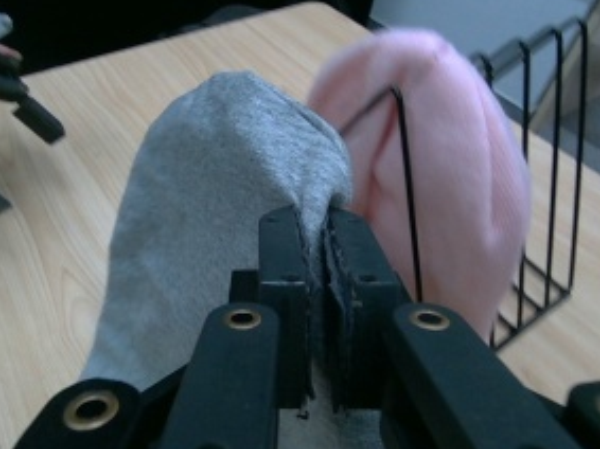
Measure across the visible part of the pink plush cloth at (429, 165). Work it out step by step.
Real span ≈ 14.5 cm
Edges: (367, 40), (497, 302)
Span in pixels = √((497 − 367)² + (302 − 40)²) = 292 px
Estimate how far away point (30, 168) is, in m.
0.415
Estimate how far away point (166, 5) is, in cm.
157.8
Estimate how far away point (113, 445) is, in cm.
5.1
